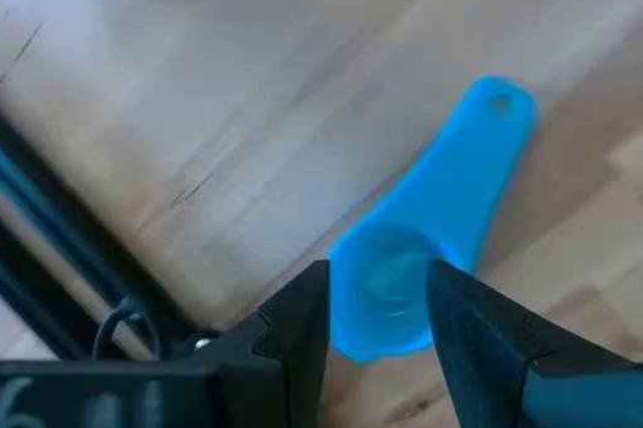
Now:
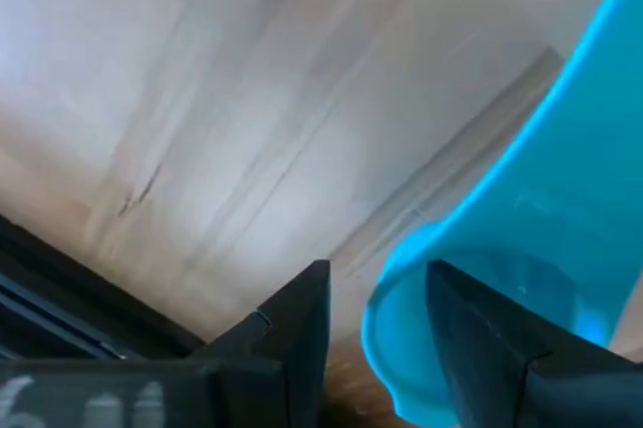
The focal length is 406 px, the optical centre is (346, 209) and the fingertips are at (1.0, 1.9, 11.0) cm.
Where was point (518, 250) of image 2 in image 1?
[412, 229]
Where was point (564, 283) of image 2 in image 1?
[435, 248]
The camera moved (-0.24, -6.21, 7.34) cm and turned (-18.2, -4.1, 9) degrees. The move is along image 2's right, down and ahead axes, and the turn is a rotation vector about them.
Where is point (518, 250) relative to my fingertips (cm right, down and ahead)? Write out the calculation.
Same point in image 1: (412, 229)
Lens distortion: small
With the camera's turn undone = (412, 229) rotated by (18.2, 4.1, -9) degrees = (438, 83)
Disparity in y = 83 - 250 = -167 px
Pixels from centre = 83 - 209 = -126 px
Depth = (focal length · move down - pixels from centre · move ahead) / disparity = (406 · (-6.21) - (-126) · 7.34) / (-167) = (-2521.26 - (-924.84)) / (-167) = -1596.42 / (-167) = 9.6 cm
Right of the camera = (x - centre x) · depth / focal length = (518 - 346) · 9.6 / 406 = 4.1 cm
Down from the camera = (y - centre y) · depth / focal length = (250 - 209) · 9.6 / 406 = 1.0 cm
From the fingertips = (right, down, depth) - fingertips = (4.1, 1.0, 9.6) - (1.0, 1.9, 11.0) = (3.1, -0.9, -1.4) cm
Would closing now pinch that exact spot? maybe
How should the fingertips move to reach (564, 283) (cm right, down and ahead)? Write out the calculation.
Same point in image 1: (435, 248)
Lens distortion: small
With the camera's turn undone = (435, 248) rotated by (18.2, 4.1, -9) degrees = (464, 100)
Disparity in y = 100 - 283 = -183 px
Pixels from centre = 100 - 209 = -109 px
Depth = (focal length · move down - pixels from centre · move ahead) / disparity = (406 · (-6.21) - (-109) · 7.34) / (-183) = (-2521.26 - (-800.06)) / (-183) = -1721.2 / (-183) = 9.4 cm
Right of the camera = (x - centre x) · depth / focal length = (564 - 346) · 9.4 / 406 = 5.0 cm
Down from the camera = (y - centre y) · depth / focal length = (283 - 209) · 9.4 / 406 = 1.7 cm
From the fingertips = (right, down, depth) - fingertips = (5.0, 1.7, 9.4) - (1.0, 1.9, 11.0) = (4.0, -0.2, -1.6) cm
Would closing now pinch that exact spot? maybe
